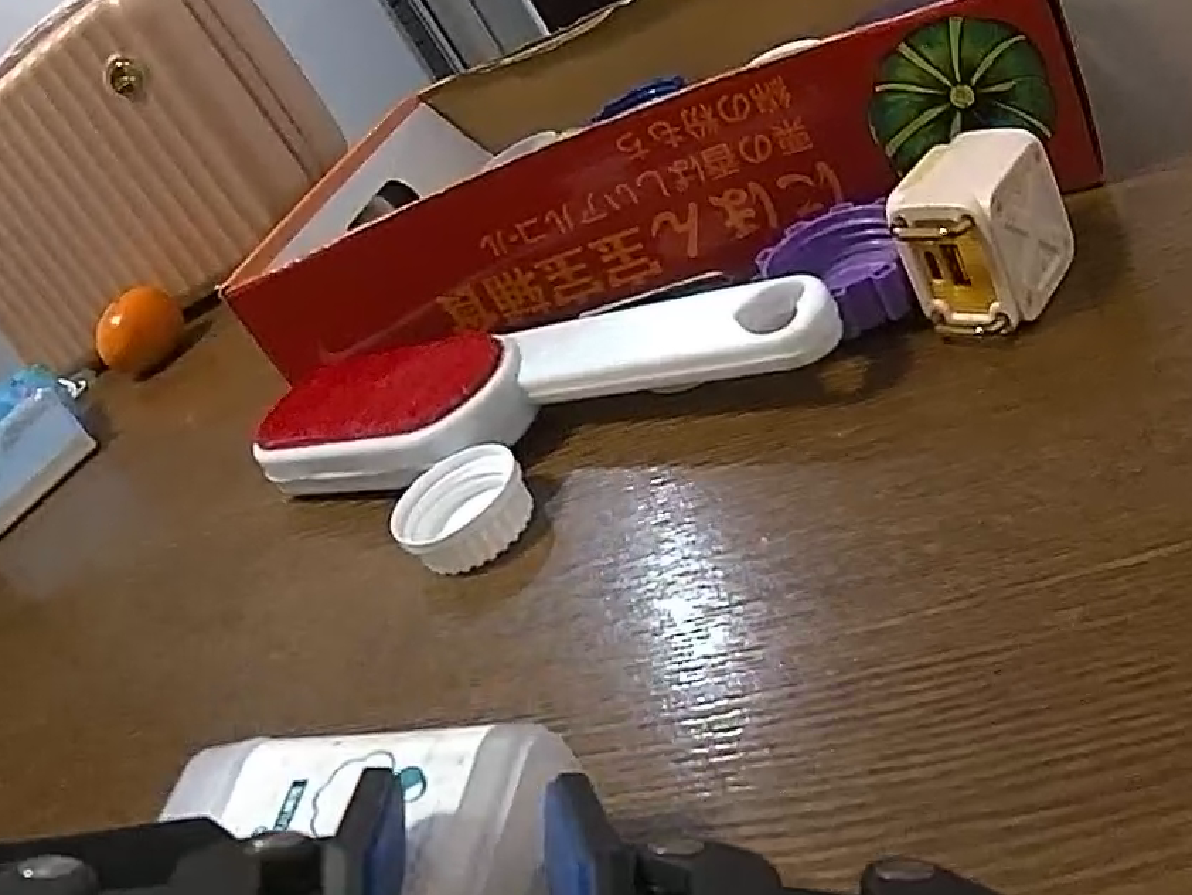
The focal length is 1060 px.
If this picture were rotated 180 degrees, would the purple cap near [841, 245] end up to the left or right of the white cap near [465, 507]?
(1) left (2) right

(1) left

Where would the purple cap near [841, 245] land, top or bottom, once the image is given a quarter-turn clockwise?
(1) bottom (2) top

(1) bottom

